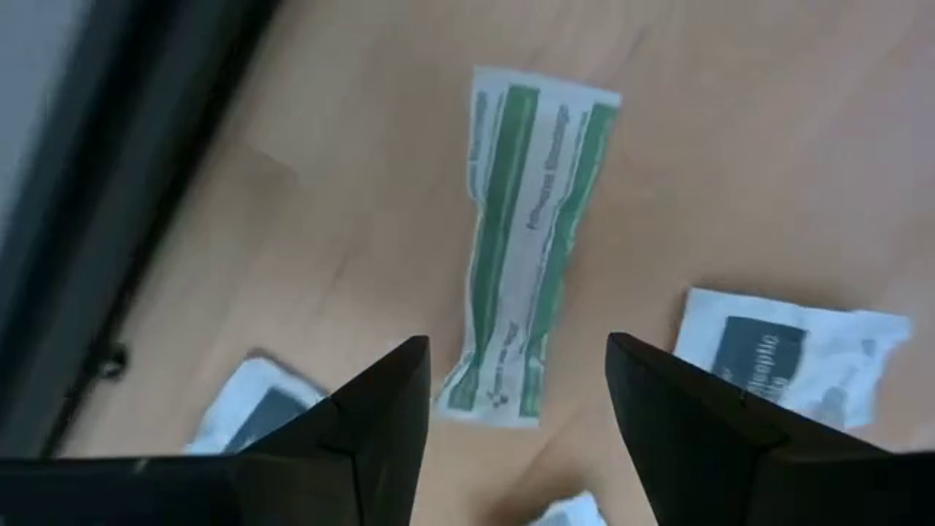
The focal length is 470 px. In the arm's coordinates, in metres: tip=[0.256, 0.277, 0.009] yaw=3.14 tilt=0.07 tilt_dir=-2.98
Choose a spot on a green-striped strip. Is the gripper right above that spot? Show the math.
Green-striped strip: at (529, 240)
Where the gripper would land: (509, 330)
Error right in the image ≈ 0.004 m
Error up in the image ≈ 0.023 m
Image right, in the arm's axes = (cos(yaw), sin(yaw)) = (cos(3.14), sin(3.14)) = (-1.000, 0.002)
Image up, in the arm's axes = (-sin(yaw), cos(yaw)) = (-0.002, -1.000)
Move = error right × image right + error up × image up = 0.004 × (-1.000, 0.002) + 0.023 × (-0.002, -1.000) = (-0.004, -0.023) m
Goal = tip + move = (0.256, 0.277) + (-0.004, -0.023) = (0.252, 0.254) m
Length of the move = √((-0.004)² + (-0.023)²) = 0.023 m
Lined up (within 0.02 m)? 0.023 ≥ 0.02, so no
